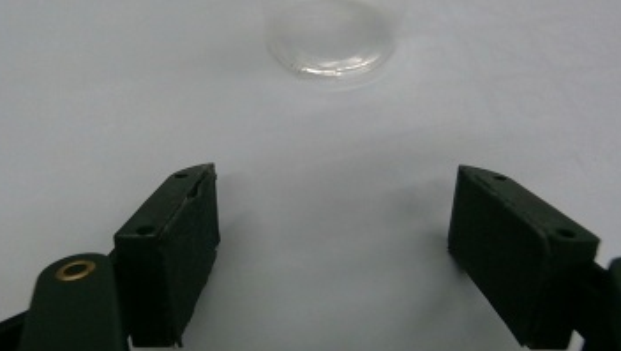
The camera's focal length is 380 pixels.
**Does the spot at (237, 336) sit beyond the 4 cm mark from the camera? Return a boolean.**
true

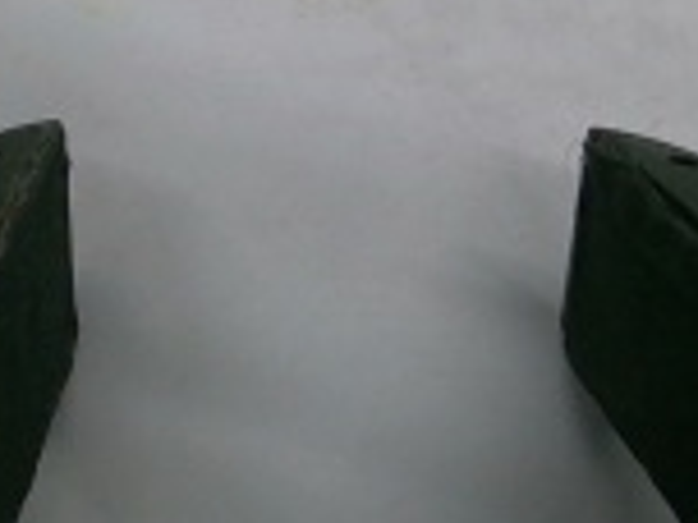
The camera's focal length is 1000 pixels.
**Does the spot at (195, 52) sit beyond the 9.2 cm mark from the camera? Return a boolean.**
true

